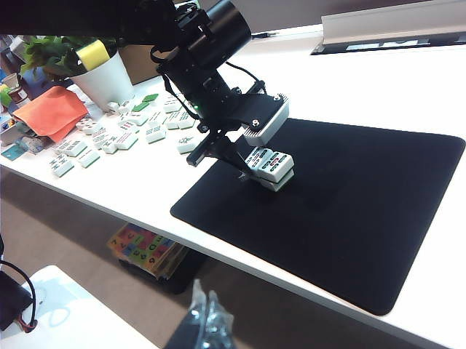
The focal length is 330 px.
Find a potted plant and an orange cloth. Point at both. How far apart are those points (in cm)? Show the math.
Potted plant: at (105, 83), depth ≈ 91.7 cm
Orange cloth: at (54, 113), depth ≈ 93.1 cm
Difference across the image ≈ 16.9 cm
Depth difference = 93.1 − 91.7 = 1.4 cm
Distance = √(difference across the image² + depth difference²) = √(16.9² + 1.4²) = 17.0 cm
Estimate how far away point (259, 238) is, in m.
0.453
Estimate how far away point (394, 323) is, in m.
0.321
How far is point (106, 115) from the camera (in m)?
0.968
